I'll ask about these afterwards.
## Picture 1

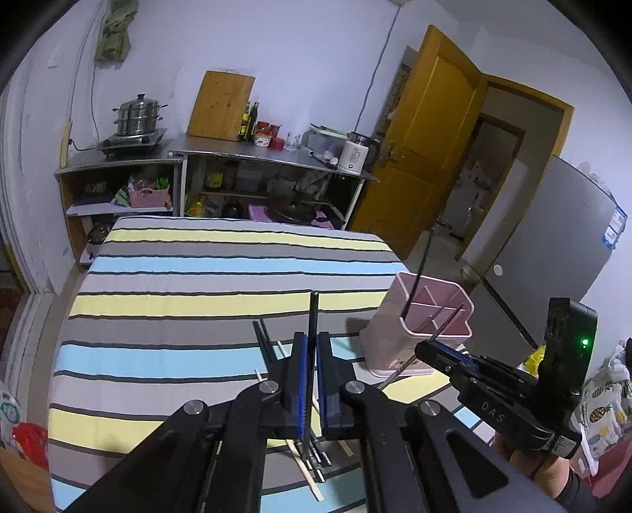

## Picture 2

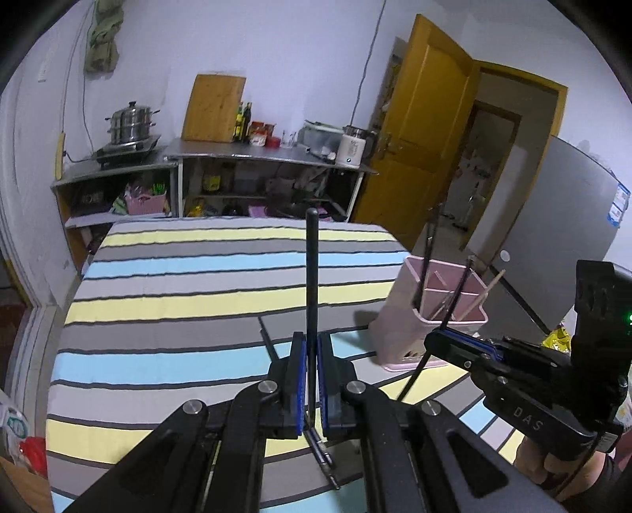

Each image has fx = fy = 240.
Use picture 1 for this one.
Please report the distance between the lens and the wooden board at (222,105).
about 1.103 m
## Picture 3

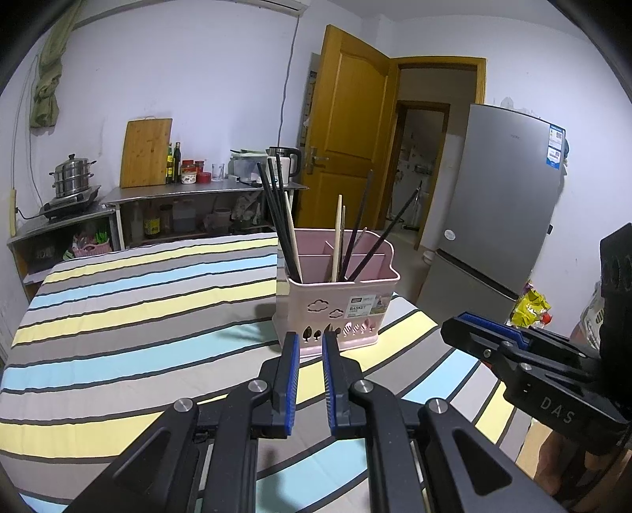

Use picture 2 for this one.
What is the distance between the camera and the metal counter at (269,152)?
about 1.170 m
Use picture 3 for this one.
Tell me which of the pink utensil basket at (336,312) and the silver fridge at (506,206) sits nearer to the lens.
the pink utensil basket
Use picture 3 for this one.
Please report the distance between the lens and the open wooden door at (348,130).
about 1.508 m
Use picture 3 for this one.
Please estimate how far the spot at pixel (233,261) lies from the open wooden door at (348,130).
about 1.485 m
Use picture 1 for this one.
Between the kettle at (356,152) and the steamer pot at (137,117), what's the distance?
about 1.201 m
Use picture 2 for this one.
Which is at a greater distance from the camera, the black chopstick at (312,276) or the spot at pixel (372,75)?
the spot at pixel (372,75)
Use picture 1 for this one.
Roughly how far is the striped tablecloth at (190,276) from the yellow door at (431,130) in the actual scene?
about 1.747 m
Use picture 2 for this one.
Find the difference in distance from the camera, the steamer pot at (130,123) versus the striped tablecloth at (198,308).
about 0.416 m
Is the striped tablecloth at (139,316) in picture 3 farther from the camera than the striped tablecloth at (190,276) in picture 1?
no
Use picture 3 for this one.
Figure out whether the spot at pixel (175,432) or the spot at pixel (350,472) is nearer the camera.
the spot at pixel (175,432)
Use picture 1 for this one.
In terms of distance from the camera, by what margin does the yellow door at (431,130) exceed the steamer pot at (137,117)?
about 0.587 m
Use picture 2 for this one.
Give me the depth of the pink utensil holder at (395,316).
about 0.321 m
